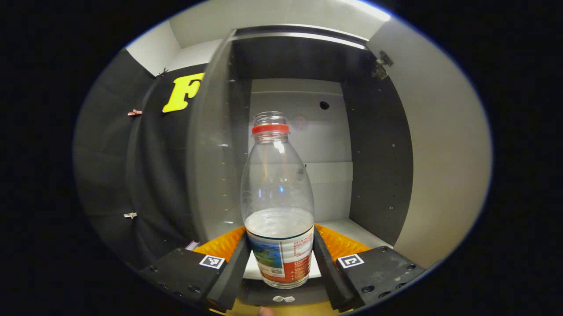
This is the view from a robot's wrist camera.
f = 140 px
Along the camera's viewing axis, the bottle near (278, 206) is 9.3 cm out.
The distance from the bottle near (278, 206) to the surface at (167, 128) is 81.4 cm.
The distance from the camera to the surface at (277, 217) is 9.2 cm.
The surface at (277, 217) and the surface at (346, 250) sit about 6.2 cm from each other.
